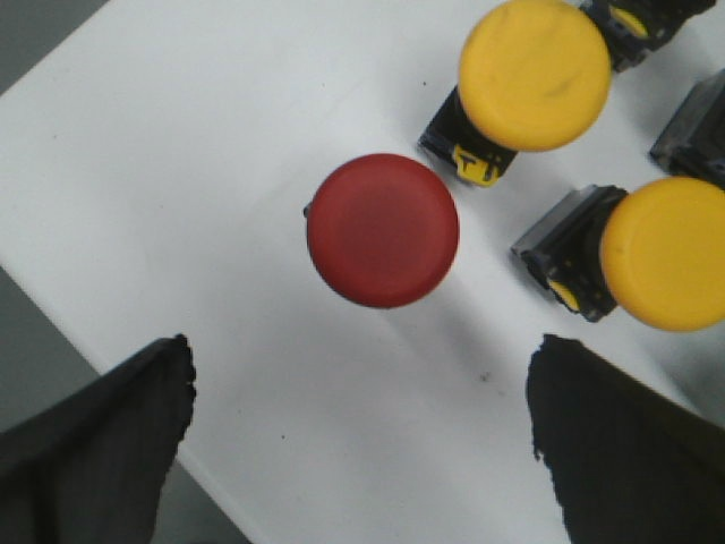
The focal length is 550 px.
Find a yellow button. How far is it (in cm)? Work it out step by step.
Position in the image: (535, 73)
Edge pixels: (459, 75), (610, 75)
Span in pixels = 610 − 459 = 151 px
Real span ≈ 3.7 cm
Depth = focal length × real span ÷ span in pixels = 550 × 3.7 ÷ 151 = 13.5 cm
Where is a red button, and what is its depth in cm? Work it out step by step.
Position in the image: (381, 215)
Edge pixels: (382, 154), (382, 306)
Span in pixels = 306 − 154 = 152 px
Real span ≈ 3.8 cm
Depth = focal length × real span ÷ span in pixels = 550 × 3.8 ÷ 152 = 13.8 cm
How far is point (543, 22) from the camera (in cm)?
13.8
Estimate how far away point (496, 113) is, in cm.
13.8
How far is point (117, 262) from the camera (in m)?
0.208
